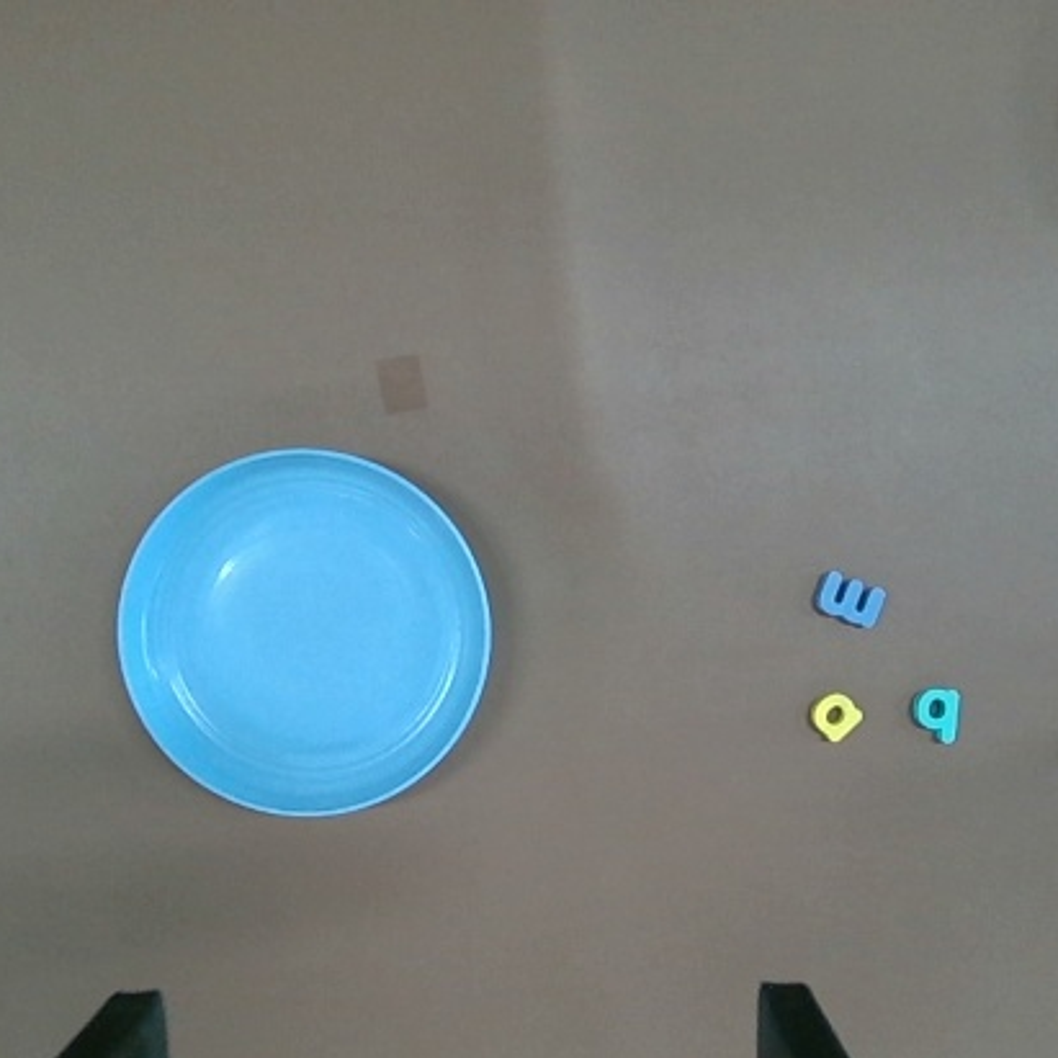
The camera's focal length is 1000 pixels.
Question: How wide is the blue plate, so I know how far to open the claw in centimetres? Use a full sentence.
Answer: In reality, the blue plate is 19.9 cm wide.

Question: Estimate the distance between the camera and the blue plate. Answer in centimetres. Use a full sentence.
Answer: The scene depth at the blue plate is 55.4 cm.

